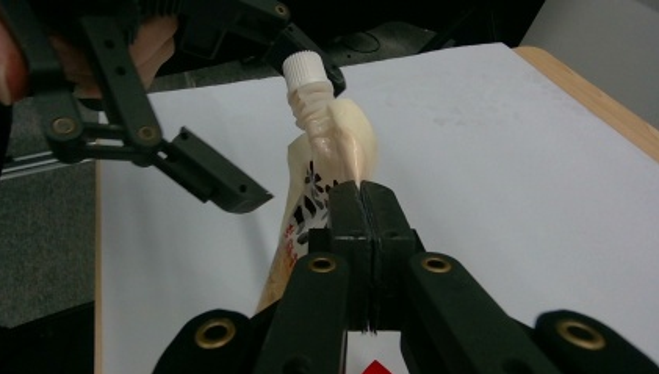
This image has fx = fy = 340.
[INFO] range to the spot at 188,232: 25.5 cm
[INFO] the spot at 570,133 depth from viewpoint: 35.8 cm
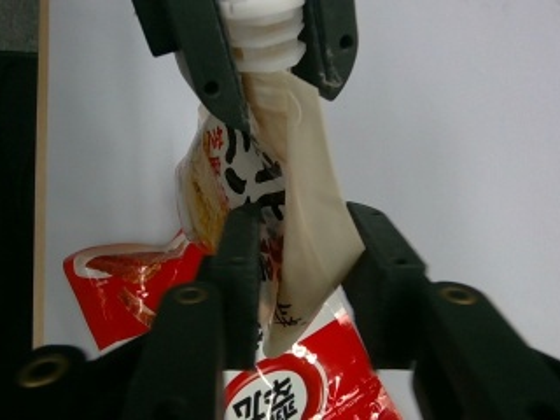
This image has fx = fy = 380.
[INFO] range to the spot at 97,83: 26.3 cm
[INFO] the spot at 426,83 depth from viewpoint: 33.7 cm
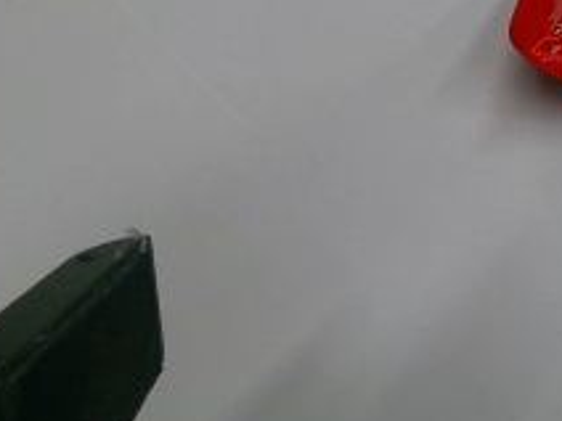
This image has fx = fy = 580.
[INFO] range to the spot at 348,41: 19.1 cm
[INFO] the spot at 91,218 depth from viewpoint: 16.8 cm
